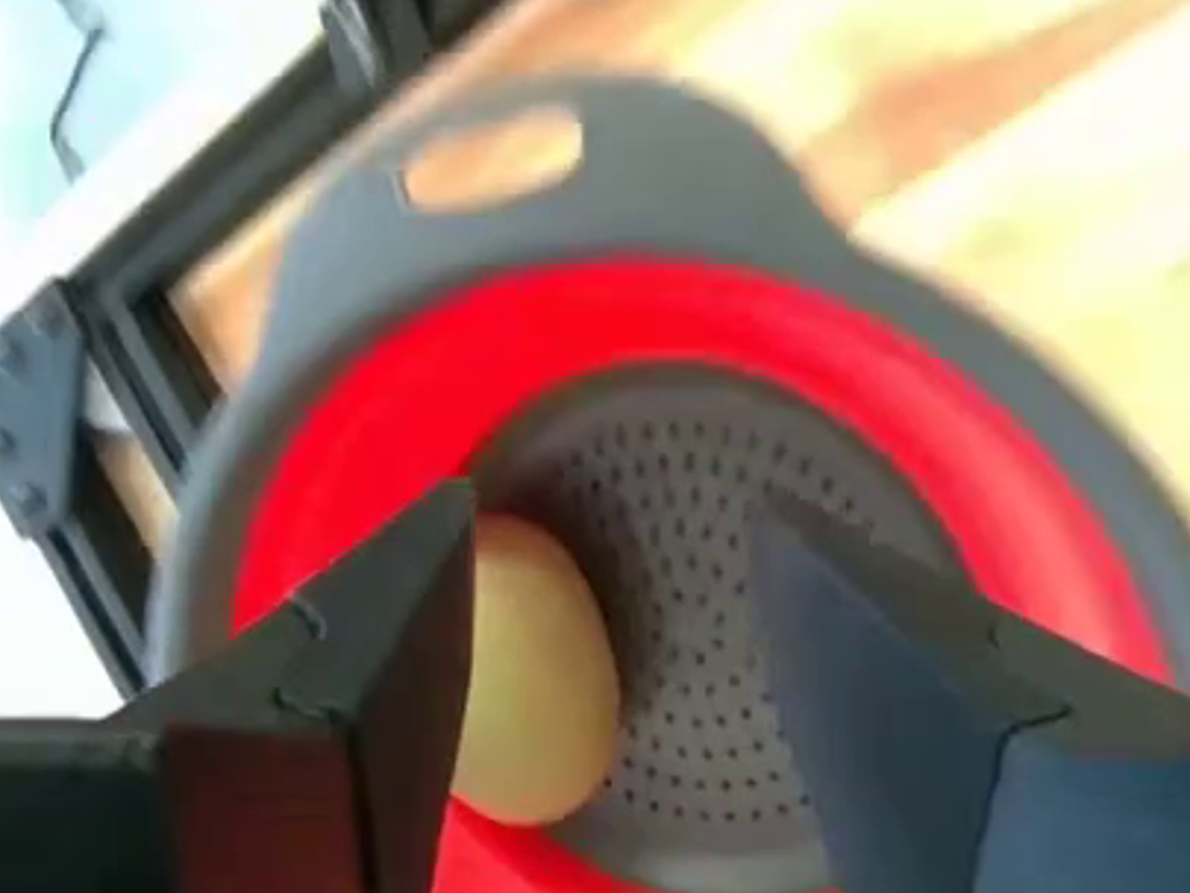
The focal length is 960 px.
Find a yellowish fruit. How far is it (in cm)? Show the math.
Position in the image: (547, 691)
Edges: (529, 822), (555, 542)
Apparent size = √((555 − 529)² + (822 − 542)²) = 281 px
Real size ≈ 6.8 cm
Depth = focal length × real size / apparent size = 960 × 6.8 / 281 = 23.2 cm
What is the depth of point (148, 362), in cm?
27.7
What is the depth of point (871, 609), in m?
0.07
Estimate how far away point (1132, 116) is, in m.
0.20
